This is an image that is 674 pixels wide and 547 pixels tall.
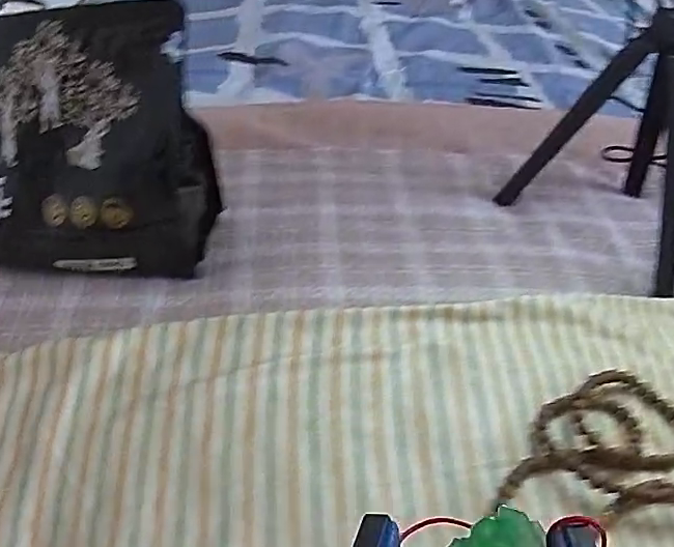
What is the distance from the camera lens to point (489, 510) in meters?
0.24

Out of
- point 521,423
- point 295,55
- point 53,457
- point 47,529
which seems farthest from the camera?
point 295,55

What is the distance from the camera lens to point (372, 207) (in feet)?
1.33

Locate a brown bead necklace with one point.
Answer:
[660,447]

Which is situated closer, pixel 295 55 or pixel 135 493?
pixel 135 493

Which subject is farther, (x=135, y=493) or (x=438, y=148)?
(x=438, y=148)

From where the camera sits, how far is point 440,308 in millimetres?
323

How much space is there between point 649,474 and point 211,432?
0.20 m

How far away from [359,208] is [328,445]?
182 millimetres

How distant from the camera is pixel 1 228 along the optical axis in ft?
1.08

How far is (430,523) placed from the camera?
0.23m

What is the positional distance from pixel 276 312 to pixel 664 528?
0.21 meters

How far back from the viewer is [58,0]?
32.71 inches

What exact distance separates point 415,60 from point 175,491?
554 millimetres

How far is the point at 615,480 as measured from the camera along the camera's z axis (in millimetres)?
247

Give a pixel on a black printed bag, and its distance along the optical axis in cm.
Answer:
[27,156], 30.9 cm

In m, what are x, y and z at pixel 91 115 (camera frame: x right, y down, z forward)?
(-0.124, -0.081, 0.298)

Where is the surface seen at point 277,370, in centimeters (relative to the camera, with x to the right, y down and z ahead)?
(-2.8, 4.4, 29.2)

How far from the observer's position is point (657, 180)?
47.3cm
